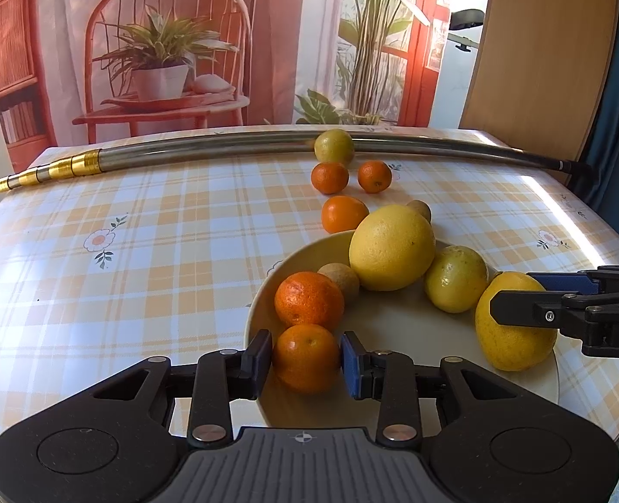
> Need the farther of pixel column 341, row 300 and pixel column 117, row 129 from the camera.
pixel column 117, row 129
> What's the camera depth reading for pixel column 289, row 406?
roughly 13.0 centimeters
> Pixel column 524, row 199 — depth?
roughly 38.6 centimeters
